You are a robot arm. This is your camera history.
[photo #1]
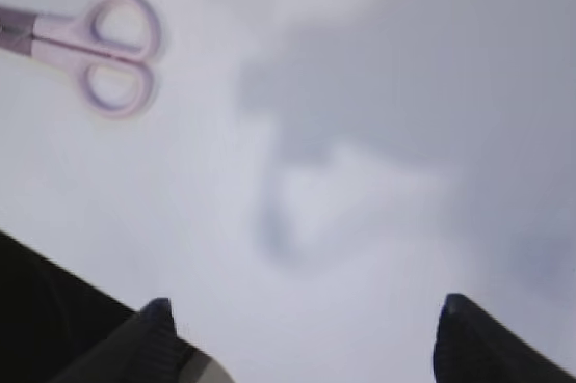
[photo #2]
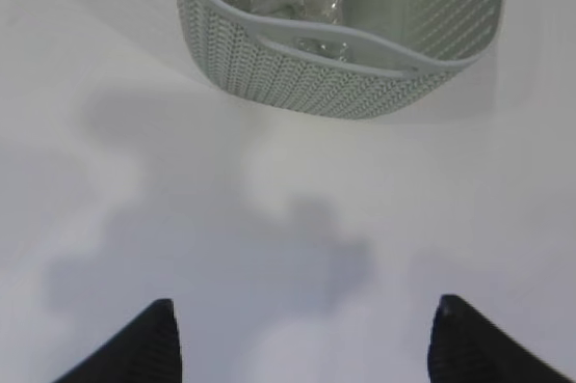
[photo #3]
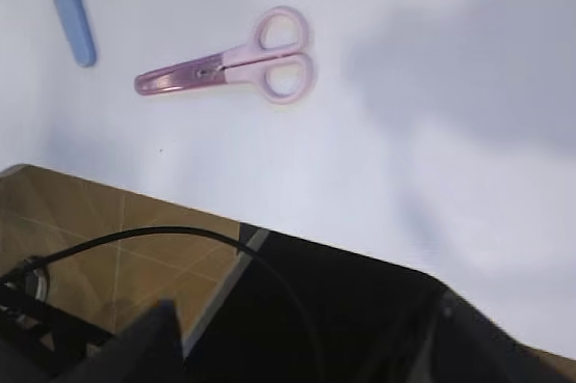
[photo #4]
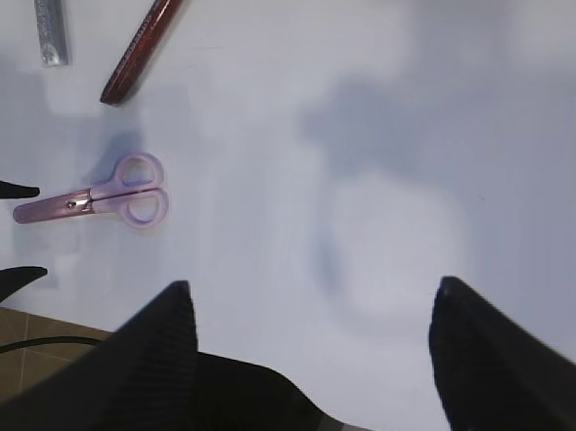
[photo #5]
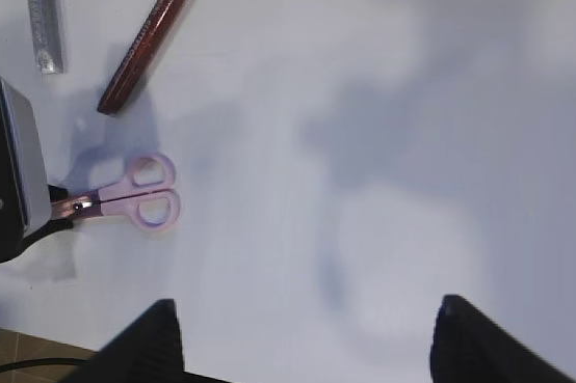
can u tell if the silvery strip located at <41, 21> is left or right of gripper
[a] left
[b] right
a

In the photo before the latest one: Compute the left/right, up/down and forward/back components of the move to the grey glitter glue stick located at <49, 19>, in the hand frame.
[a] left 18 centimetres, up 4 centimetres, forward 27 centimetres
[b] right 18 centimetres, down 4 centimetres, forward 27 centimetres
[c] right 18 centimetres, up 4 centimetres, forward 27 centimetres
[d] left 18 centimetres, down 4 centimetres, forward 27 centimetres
a

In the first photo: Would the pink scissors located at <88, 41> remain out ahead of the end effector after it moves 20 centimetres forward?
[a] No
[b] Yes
a

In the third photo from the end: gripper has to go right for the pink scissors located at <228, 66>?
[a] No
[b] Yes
a

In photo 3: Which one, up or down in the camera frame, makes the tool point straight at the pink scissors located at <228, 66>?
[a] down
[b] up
b

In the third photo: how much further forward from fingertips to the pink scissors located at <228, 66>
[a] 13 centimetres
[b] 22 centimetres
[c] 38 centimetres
b

